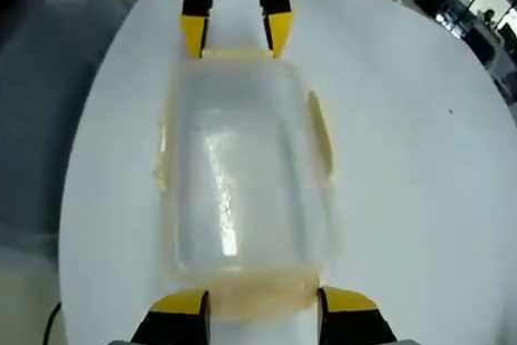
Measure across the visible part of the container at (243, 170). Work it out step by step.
Physical size ≈ 16.5 cm
Edges: (161, 190), (331, 180)
Size in the image = sqrt((331 - 161)^2 + (190 - 180)^2) = 170 px
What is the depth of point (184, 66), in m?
0.263
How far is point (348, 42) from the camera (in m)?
0.344
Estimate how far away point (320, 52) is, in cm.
31.4
